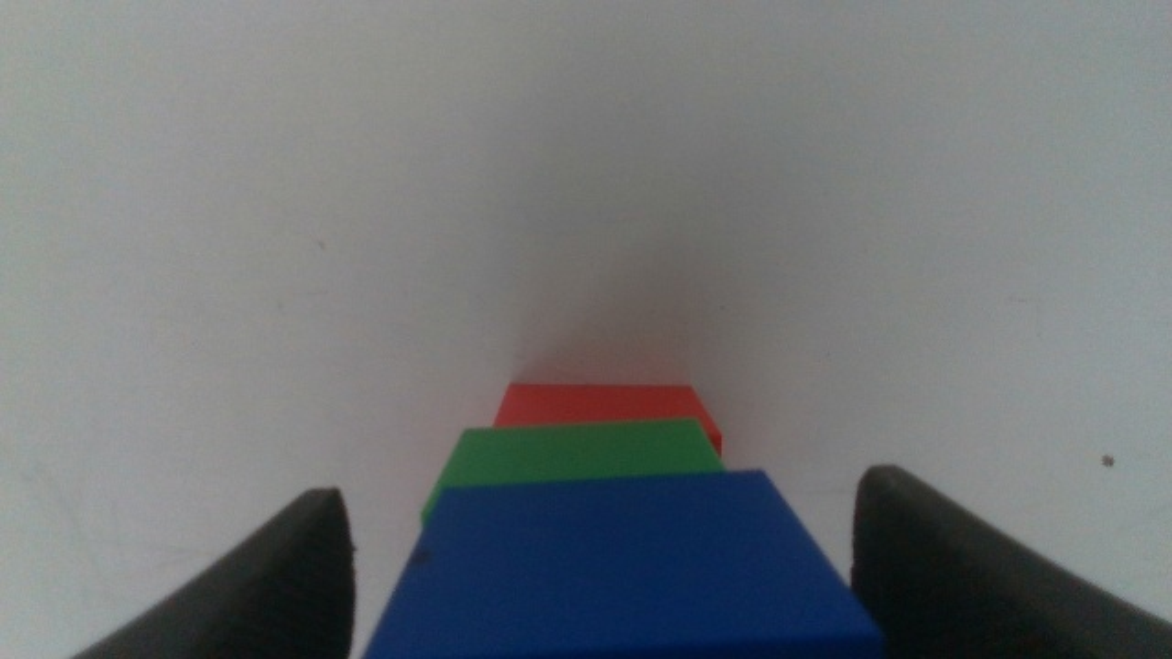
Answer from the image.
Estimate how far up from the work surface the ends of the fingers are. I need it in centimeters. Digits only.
9.8
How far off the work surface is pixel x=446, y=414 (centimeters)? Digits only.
0.0
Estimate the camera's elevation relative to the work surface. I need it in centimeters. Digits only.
21.0
